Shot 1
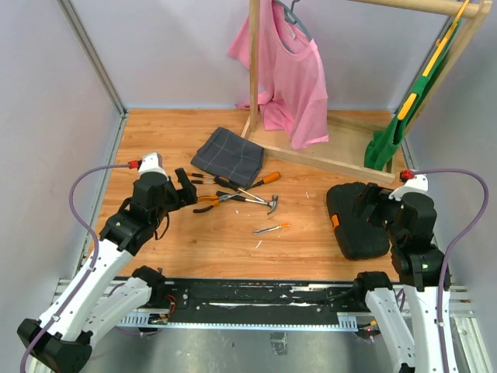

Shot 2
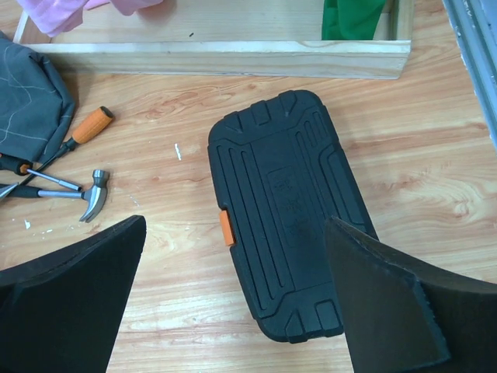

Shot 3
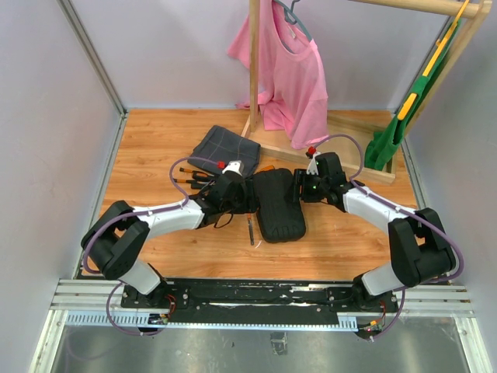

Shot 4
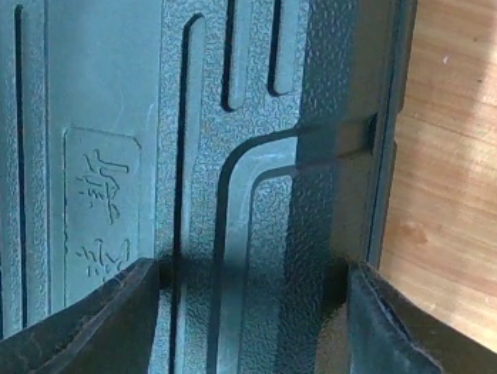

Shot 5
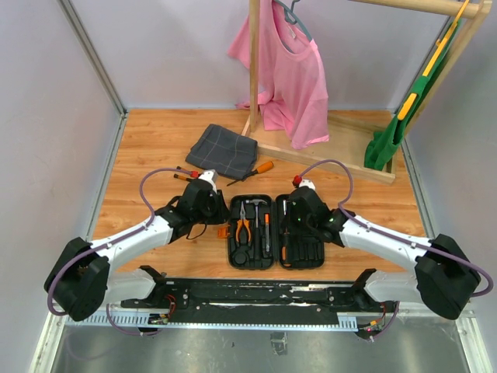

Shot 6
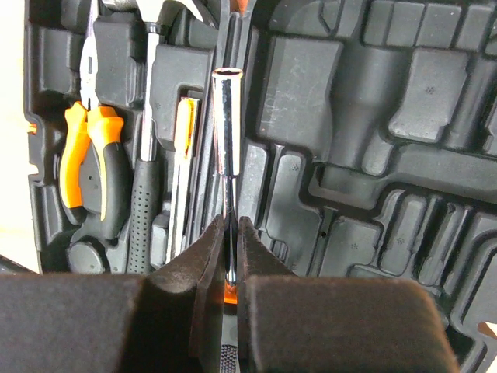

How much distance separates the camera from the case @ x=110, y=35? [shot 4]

14.5cm.

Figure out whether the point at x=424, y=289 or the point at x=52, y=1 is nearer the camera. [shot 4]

The point at x=52, y=1.

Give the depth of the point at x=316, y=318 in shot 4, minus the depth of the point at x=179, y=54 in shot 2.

-26.2cm.

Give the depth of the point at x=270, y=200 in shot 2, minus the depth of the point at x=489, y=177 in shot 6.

16.2cm.

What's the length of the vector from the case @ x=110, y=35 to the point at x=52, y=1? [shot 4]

2.3cm.

